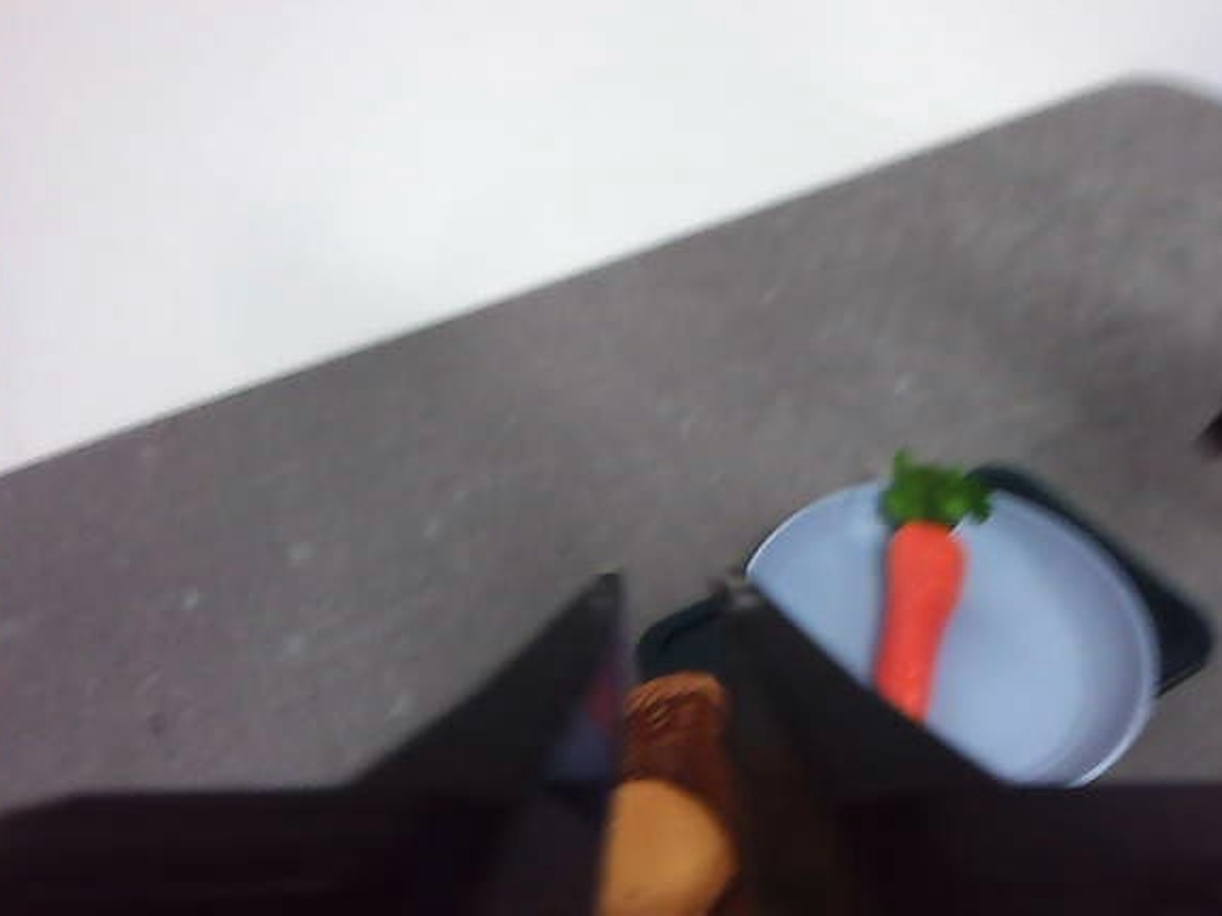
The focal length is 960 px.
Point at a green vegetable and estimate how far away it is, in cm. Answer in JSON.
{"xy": [942, 496], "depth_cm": 57.0}
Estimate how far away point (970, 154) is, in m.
0.990
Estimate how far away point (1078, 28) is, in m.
0.967
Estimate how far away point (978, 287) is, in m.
0.793
